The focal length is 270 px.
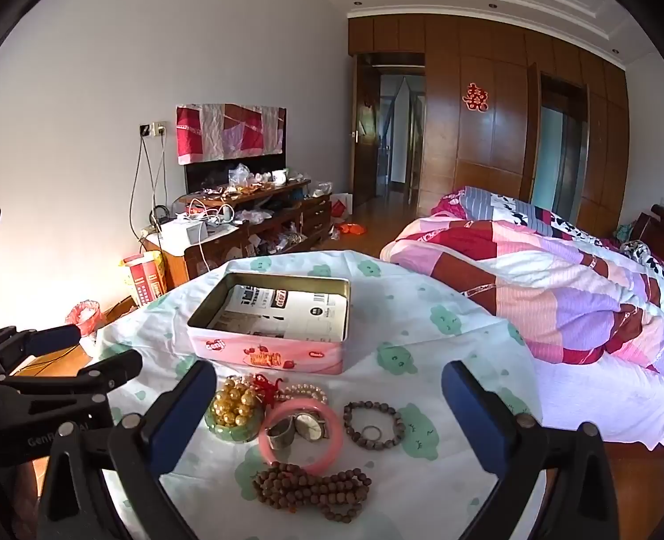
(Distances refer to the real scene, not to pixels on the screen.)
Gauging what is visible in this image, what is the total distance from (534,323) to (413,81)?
417.2cm

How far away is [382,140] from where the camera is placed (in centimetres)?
395.1

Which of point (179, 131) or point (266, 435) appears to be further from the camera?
point (179, 131)

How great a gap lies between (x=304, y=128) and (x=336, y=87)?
2.771 feet

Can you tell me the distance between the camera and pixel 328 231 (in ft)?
7.81

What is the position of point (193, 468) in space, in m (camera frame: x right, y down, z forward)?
(-0.122, 0.172, 0.167)

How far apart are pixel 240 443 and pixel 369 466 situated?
121mm

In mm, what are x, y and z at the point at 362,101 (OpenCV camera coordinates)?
(403, -2166, 2976)

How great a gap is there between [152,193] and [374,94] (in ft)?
10.59

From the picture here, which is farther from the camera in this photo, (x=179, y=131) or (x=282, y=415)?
(x=179, y=131)

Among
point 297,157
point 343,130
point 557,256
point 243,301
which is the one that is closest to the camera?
point 243,301

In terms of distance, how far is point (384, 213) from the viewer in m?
3.38

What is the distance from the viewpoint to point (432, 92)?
2.41 metres

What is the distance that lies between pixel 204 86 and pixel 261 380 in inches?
71.83

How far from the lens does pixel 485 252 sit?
2.485 ft

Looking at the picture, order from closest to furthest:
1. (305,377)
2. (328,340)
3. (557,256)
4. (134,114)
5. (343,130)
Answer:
1. (305,377)
2. (328,340)
3. (557,256)
4. (134,114)
5. (343,130)

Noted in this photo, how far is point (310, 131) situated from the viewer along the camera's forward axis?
2357 millimetres

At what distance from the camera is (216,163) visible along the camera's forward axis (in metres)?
1.48

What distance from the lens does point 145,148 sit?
1.14 meters

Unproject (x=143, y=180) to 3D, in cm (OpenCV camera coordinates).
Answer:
(-105.0, -51.7, 119.1)

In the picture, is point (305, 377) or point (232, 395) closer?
point (232, 395)

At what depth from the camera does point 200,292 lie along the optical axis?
0.42m

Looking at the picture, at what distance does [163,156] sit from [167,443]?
1.67m
